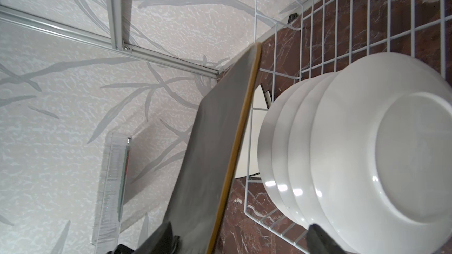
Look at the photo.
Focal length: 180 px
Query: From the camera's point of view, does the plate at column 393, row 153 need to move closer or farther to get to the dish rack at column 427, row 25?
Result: Farther.
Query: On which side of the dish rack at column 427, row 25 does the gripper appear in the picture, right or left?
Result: Left.
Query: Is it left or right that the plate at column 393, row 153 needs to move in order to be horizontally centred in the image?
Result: Left.
